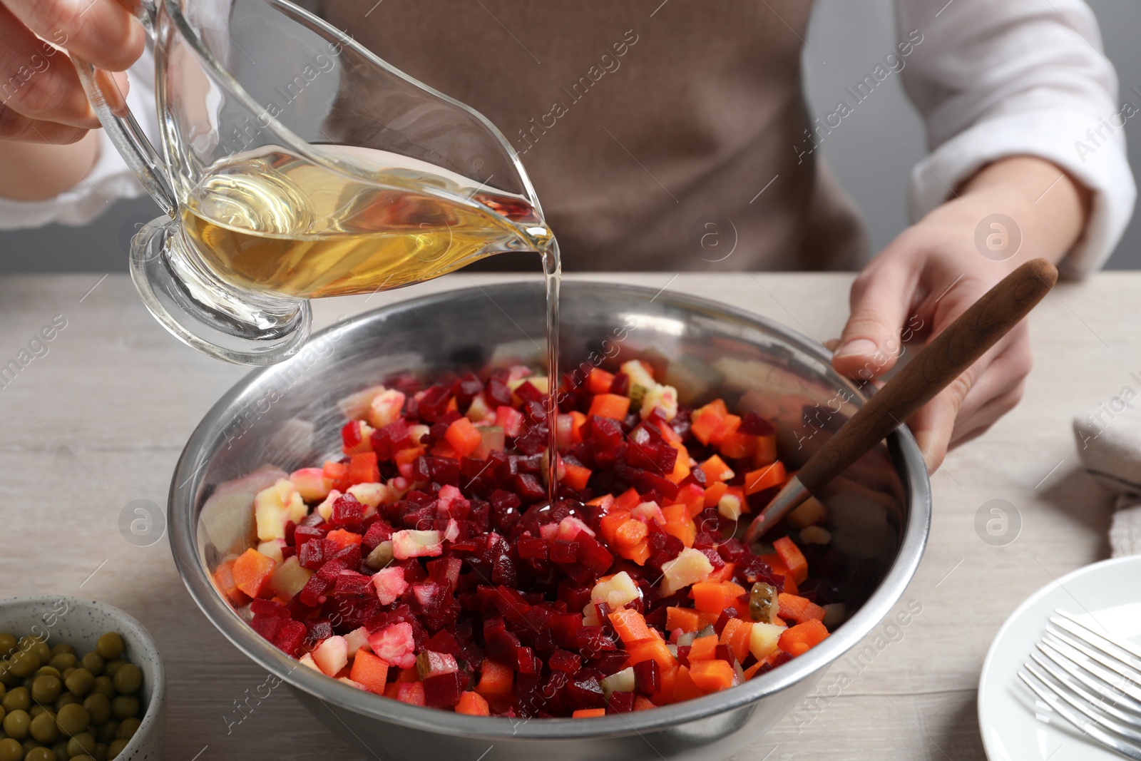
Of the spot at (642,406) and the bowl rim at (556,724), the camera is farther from the spot at (642,406).
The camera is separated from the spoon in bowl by 463 millimeters.
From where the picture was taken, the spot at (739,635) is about 468 millimeters away.
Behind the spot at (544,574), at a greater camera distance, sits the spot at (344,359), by 79 millimeters.
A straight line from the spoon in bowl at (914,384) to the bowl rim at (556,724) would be 192 millimeters long.
